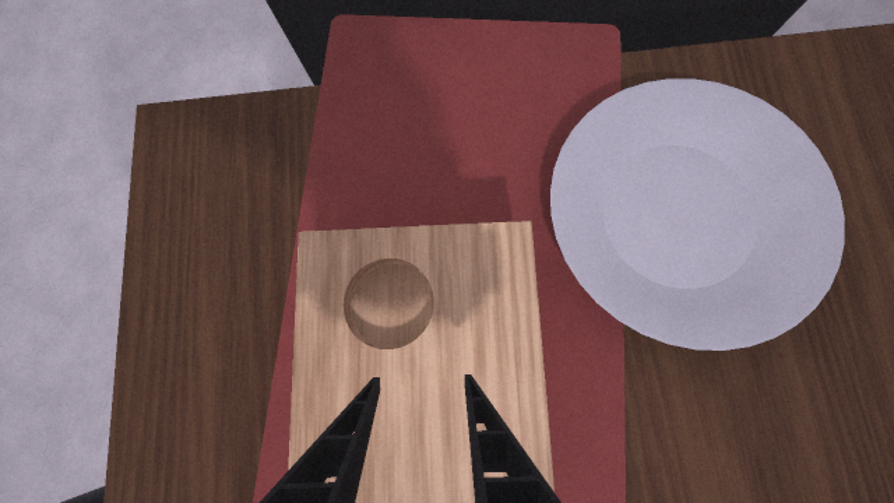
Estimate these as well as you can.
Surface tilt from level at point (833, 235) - 28 degrees
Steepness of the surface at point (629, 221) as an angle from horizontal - 0 degrees
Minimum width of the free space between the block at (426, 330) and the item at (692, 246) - 0.8 inches
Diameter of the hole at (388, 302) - 1.7 inches
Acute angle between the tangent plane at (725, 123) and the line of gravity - 59 degrees
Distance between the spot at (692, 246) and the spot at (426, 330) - 6.9 inches
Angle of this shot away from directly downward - 13 degrees
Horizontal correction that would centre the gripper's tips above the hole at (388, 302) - 1.6 inches
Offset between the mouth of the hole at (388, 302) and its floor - 0.6 inches
